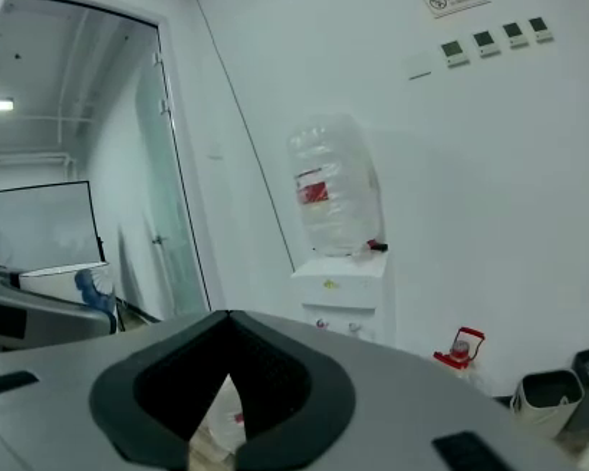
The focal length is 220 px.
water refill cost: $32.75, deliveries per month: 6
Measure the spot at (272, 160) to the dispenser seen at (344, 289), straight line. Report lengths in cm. 64 centimeters
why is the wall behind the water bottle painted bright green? it isn't green, that wall is white
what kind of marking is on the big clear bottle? a red and white label
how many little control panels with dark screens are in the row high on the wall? four
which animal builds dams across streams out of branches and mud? beavers build dams out of branches and mud.
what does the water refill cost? $32.75
